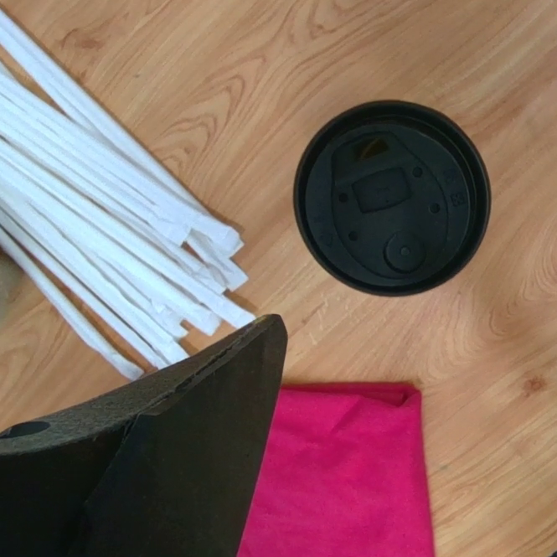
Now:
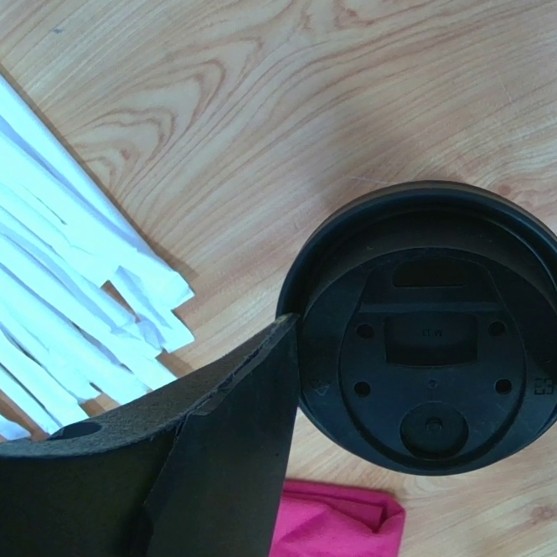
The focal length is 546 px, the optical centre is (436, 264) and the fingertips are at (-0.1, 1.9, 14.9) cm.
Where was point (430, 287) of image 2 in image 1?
[368, 154]
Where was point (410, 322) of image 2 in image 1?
[367, 185]
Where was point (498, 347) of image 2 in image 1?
[423, 183]
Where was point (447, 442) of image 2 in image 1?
[416, 261]
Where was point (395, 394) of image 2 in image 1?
[373, 233]
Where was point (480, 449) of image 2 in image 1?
[435, 257]
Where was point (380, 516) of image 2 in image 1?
[402, 397]
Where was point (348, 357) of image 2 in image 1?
[338, 217]
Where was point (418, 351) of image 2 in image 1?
[378, 203]
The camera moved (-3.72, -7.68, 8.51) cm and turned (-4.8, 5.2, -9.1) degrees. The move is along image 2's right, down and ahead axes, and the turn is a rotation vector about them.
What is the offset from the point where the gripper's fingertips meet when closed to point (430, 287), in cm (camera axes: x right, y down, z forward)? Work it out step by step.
Same point in image 1: (368, 154)
Lens distortion: small
With the camera's turn undone = (368, 154) rotated by (4.8, -5.2, 9.1) degrees = (338, 90)
Disparity in y = 90 - 287 = -197 px
Pixels from centre = 90 - 264 = -174 px
Depth = (focal length * move down - pixels from centre * move ahead) / disparity = (546 * (-7.68) - (-174) * 8.51) / (-197) = (-4193.28 - (-1480.74)) / (-197) = -2712.54 / (-197) = 13.8 cm
Right of the camera = (x - centre x) * depth / focal length = (430 - 436) * 13.8 / 546 = -0.2 cm
Down from the camera = (y - centre y) * depth / focal length = (287 - 264) * 13.8 / 546 = 0.6 cm
From the fingertips = (right, down, depth) - fingertips = (-0.2, 0.6, 13.8) - (-0.1, 1.9, 14.9) = (-0.1, -1.3, -1.1) cm
Between the fingers? maybe
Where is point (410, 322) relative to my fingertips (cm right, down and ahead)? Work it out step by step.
Same point in image 1: (367, 185)
Lens distortion: small
With the camera's turn undone = (367, 185) rotated by (4.8, -5.2, 9.1) degrees = (332, 122)
Disparity in y = 122 - 322 = -200 px
Pixels from centre = 122 - 264 = -142 px
Depth = (focal length * move down - pixels from centre * move ahead) / disparity = (546 * (-7.68) - (-142) * 8.51) / (-200) = (-4193.28 - (-1208.42)) / (-200) = -2984.86 / (-200) = 14.9 cm
Right of the camera = (x - centre x) * depth / focal length = (410 - 436) * 14.9 / 546 = -0.7 cm
Down from the camera = (y - centre y) * depth / focal length = (322 - 264) * 14.9 / 546 = 1.6 cm
From the fingertips = (right, down, depth) - fingertips = (-0.7, 1.6, 14.9) - (-0.1, 1.9, 14.9) = (-0.6, -0.3, 0.0) cm
Between the fingers? yes
